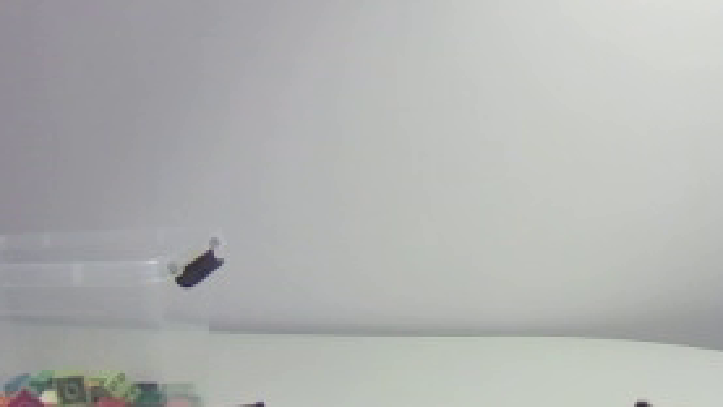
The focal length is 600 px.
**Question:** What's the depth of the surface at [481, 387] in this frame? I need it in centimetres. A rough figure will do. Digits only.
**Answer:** 60

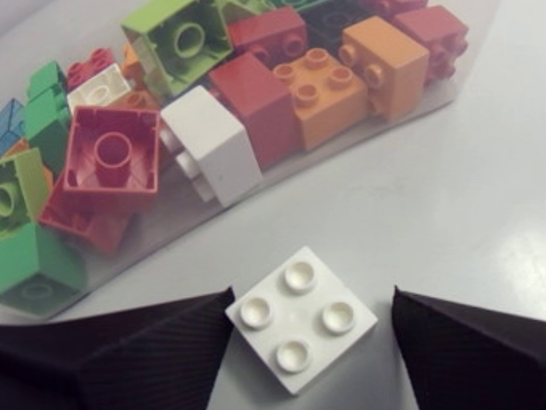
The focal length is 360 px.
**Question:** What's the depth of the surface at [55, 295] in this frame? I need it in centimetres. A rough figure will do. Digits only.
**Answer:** 12

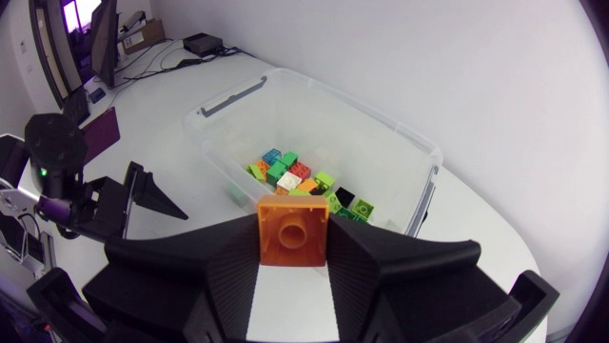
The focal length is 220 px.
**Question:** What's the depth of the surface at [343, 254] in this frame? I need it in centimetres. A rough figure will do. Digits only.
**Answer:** 7

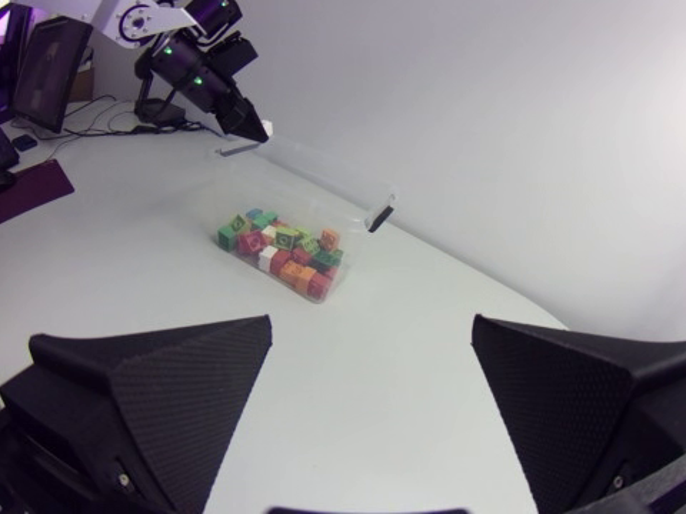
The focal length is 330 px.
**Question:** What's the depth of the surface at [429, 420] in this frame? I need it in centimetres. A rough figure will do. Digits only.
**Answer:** 39

